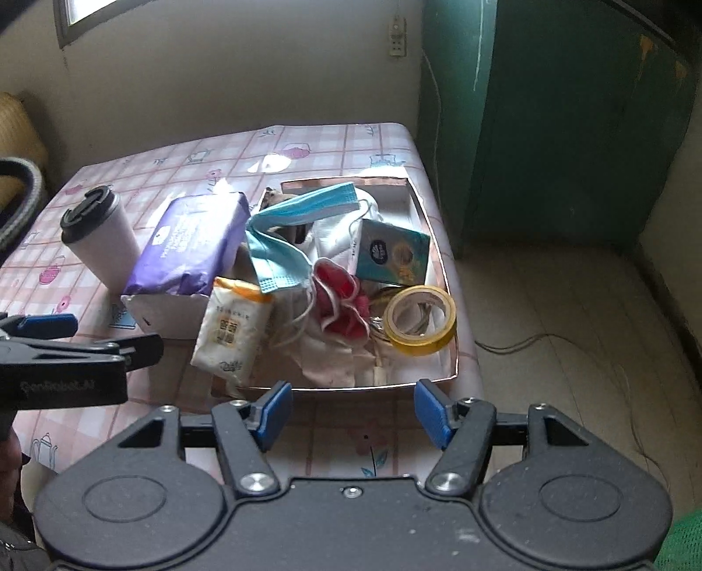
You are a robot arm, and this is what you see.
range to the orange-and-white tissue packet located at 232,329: 23.2 cm.
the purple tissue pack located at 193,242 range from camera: 27.7 cm.
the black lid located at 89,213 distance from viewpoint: 24.3 cm.
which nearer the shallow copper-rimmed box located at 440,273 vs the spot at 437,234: The shallow copper-rimmed box located at 440,273.
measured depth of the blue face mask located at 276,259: 25.2 cm.
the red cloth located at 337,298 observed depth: 23.9 cm.
